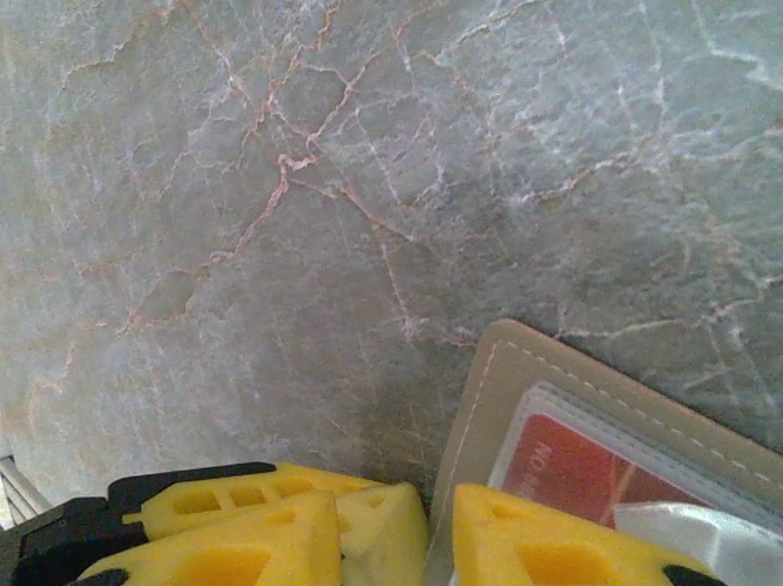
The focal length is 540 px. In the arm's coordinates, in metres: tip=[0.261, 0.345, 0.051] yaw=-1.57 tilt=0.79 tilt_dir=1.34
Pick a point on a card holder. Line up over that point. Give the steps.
Card holder: pixel (494, 392)
Spot straight below the gripper: (478, 451)
Offset right in the image ≈ 0.002 m
Offset up in the image ≈ 0.013 m
Image right, in the arm's axes = (cos(yaw), sin(yaw)) = (cos(-1.57), sin(-1.57)) = (0.001, -1.000)
Image up, in the arm's axes = (-sin(yaw), cos(yaw)) = (1.000, 0.001)
Move = offset right × image right + offset up × image up = 0.002 × (0.001, -1.000) + 0.013 × (1.000, 0.001) = (0.013, -0.002) m
New position = tip + move = (0.261, 0.345) + (0.013, -0.002) = (0.274, 0.343) m
Distance to move = √(0.013² + (-0.002)²) = 0.013 m
Lined up before moving (within 0.02 m)? 0.013 < 0.02, so yes
